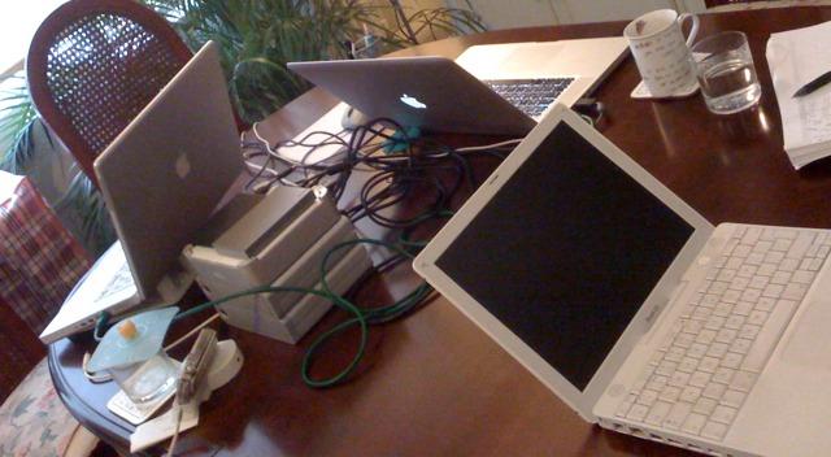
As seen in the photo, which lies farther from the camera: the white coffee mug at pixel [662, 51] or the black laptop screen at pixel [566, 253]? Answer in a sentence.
Comparing the white coffee mug at pixel [662, 51] with the black laptop screen at pixel [566, 253], the object at greater depth is the white coffee mug.
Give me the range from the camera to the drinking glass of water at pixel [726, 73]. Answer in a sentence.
From where the picture was taken, the drinking glass of water at pixel [726, 73] is about 1.30 m away.
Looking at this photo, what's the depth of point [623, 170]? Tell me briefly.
The picture puts point [623, 170] at a depth of 1.08 m.
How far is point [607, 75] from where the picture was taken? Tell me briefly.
Point [607, 75] lies at roughly 1.46 m from the camera.
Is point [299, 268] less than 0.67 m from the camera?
No
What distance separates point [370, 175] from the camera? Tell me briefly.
The camera depth at point [370, 175] is 1.54 m.
